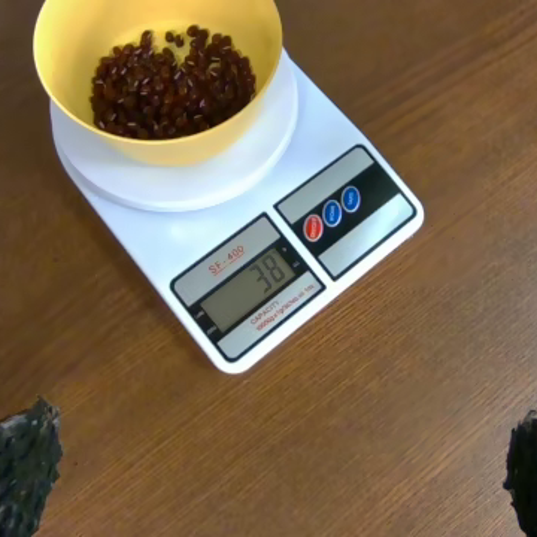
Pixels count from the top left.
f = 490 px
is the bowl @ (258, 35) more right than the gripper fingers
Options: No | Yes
No
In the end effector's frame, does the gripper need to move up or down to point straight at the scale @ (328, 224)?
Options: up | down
down
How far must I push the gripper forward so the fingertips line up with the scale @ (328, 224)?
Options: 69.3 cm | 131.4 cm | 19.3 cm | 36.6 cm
19.3 cm
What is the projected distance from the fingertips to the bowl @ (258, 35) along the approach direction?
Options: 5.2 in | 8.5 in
8.5 in
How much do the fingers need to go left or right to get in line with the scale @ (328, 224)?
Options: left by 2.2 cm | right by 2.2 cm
right by 2.2 cm
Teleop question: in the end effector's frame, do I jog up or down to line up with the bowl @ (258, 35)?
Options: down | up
up
